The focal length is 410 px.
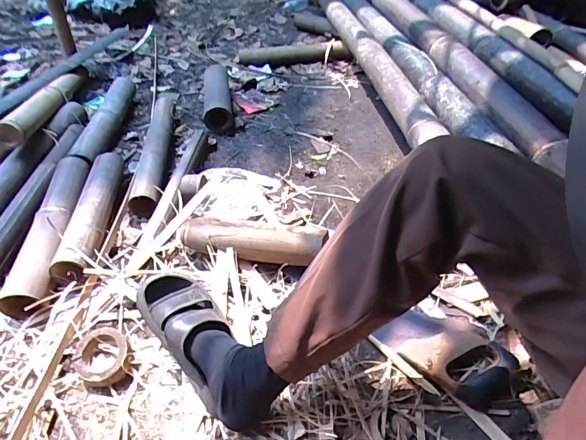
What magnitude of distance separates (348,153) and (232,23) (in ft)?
4.286

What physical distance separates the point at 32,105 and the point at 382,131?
96.5cm

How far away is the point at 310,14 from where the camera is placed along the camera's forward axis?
1.935 m

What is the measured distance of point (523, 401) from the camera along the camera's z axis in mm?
613

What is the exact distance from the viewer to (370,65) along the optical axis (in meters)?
1.208

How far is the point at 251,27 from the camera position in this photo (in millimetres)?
1966

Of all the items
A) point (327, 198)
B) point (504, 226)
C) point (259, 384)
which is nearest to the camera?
point (504, 226)

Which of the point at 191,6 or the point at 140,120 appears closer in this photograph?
the point at 140,120

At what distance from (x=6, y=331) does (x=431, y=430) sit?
0.750 m

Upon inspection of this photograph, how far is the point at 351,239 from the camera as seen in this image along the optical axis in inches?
19.40

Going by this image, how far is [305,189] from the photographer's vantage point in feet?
3.292

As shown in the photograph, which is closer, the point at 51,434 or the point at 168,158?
the point at 51,434

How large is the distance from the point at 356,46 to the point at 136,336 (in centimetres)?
110.9

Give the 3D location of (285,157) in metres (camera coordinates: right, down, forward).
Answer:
(-0.021, -0.172, 1.113)

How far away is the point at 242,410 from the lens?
56.9 cm

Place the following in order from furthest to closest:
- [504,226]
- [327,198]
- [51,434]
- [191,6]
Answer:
[191,6] → [327,198] → [51,434] → [504,226]

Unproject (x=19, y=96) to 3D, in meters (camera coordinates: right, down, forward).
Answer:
(-0.895, -0.405, 1.330)

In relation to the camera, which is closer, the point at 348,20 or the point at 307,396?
the point at 307,396

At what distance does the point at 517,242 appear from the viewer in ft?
1.328

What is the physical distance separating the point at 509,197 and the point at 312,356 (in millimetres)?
300

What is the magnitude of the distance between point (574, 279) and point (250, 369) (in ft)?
1.318

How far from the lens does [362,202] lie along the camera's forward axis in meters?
0.498

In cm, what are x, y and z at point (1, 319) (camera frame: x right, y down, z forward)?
(-54.1, 18.5, 75.4)
